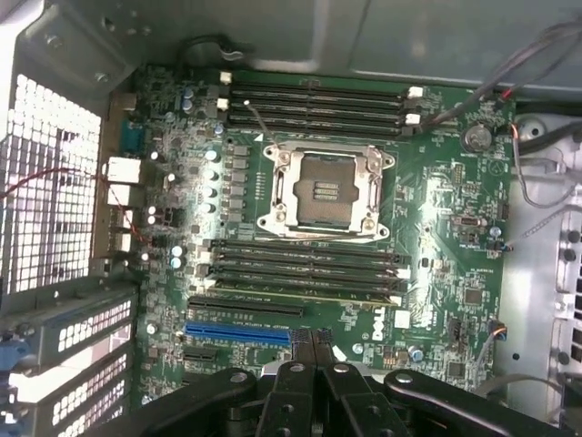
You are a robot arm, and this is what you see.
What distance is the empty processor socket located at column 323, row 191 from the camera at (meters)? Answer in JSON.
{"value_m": 0.28}
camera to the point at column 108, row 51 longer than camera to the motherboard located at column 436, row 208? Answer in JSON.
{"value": false}
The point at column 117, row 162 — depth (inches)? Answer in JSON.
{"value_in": 10}
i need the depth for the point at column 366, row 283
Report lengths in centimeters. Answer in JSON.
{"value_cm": 28}
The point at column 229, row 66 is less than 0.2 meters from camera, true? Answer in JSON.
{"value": false}
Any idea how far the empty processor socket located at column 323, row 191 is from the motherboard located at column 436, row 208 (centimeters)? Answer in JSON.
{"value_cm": 9}
